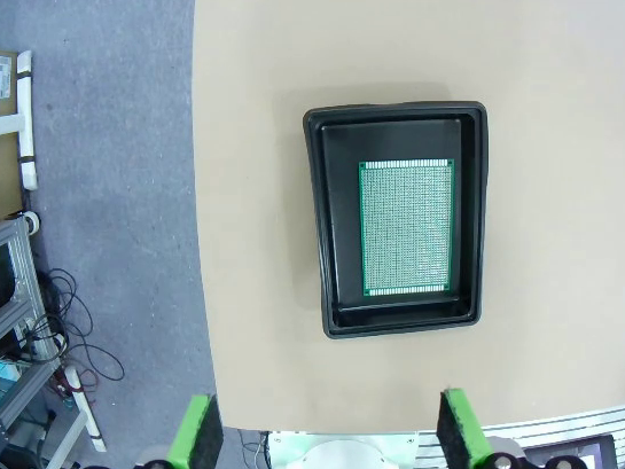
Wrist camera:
Can I get the width of the tray? In cm, please. -> 13.4 cm
Say the depth of the tray. In cm, please. -> 31.2 cm
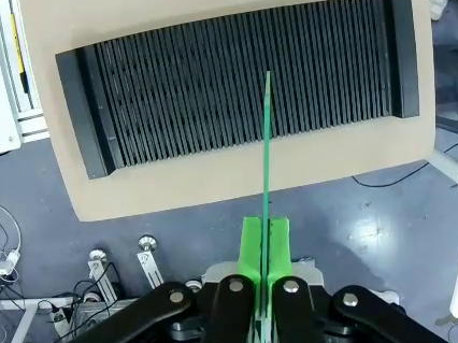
Can I get the width of the held board? In cm, please. -> 17.7 cm
Say the depth of the held board. In cm, please. -> 52.0 cm
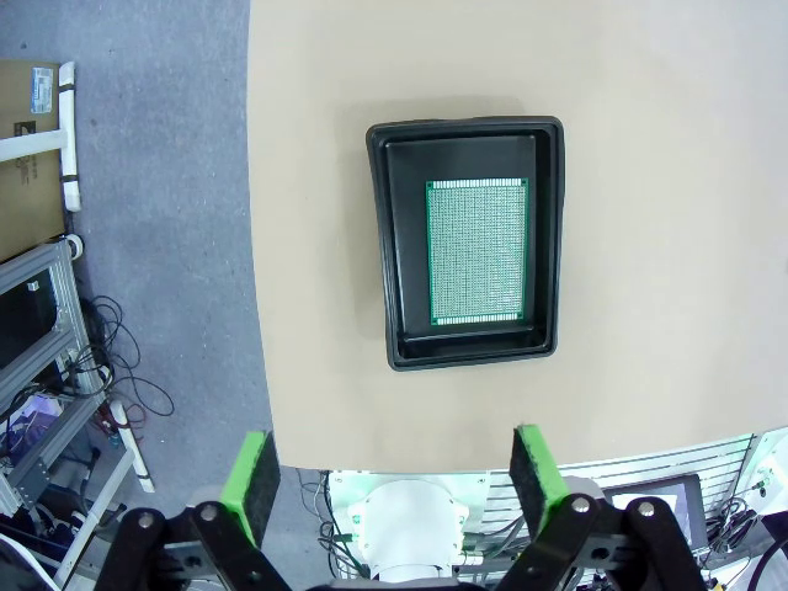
Can I get the width of the ESD tray? In cm, please. -> 13.4 cm
Say the depth of the ESD tray. In cm, please. -> 31.2 cm
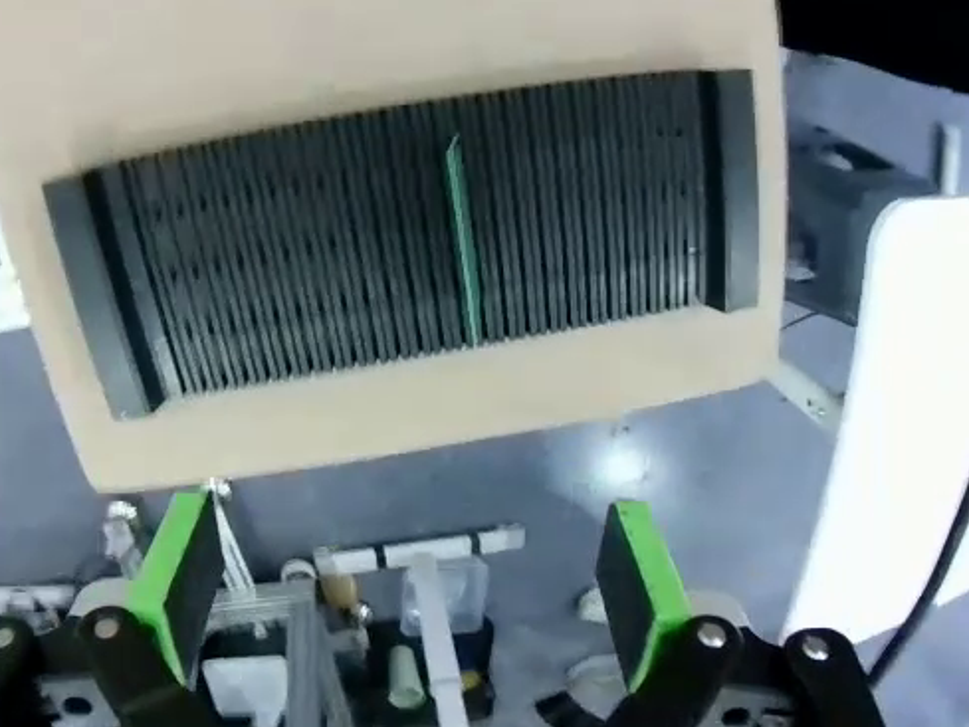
Can I get the width of the slotted rack? In cm, please. -> 17.6 cm
Say the depth of the slotted rack. In cm, please. -> 47.5 cm
